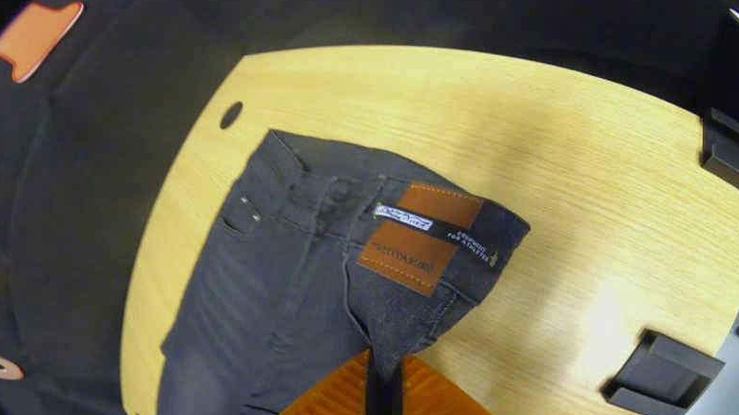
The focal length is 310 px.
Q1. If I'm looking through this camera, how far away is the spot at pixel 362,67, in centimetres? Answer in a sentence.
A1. I'd say 32.6 cm.

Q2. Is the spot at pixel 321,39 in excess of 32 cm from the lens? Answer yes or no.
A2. Yes.

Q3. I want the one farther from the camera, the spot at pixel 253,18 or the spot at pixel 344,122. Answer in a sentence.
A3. It's the spot at pixel 253,18.

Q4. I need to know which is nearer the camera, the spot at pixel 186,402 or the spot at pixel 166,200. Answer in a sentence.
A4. It's the spot at pixel 186,402.

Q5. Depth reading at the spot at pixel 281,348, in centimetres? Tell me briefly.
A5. 22.4 cm from the camera.

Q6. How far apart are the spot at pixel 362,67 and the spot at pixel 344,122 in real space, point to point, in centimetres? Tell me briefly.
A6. Straight line: 9.3 cm.

